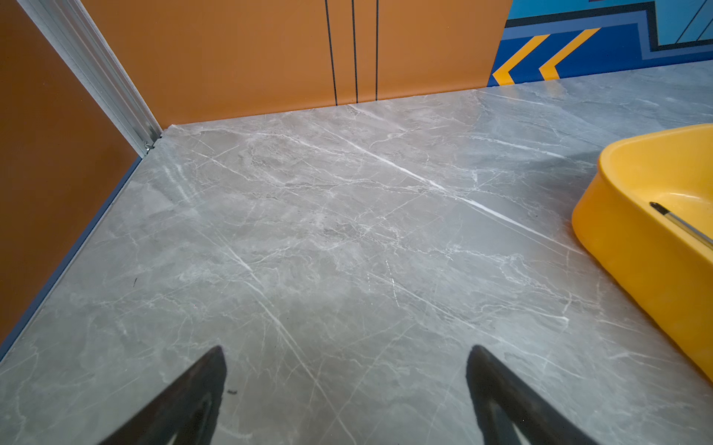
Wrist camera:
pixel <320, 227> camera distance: 25.8 cm
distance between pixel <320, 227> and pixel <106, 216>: 25.8 cm
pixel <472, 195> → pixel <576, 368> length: 15.7 cm
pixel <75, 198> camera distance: 33.0 cm
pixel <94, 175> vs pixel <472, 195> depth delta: 9.0 cm
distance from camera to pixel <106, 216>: 29.3 cm
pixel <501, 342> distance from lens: 17.8 cm
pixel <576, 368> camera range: 16.4 cm
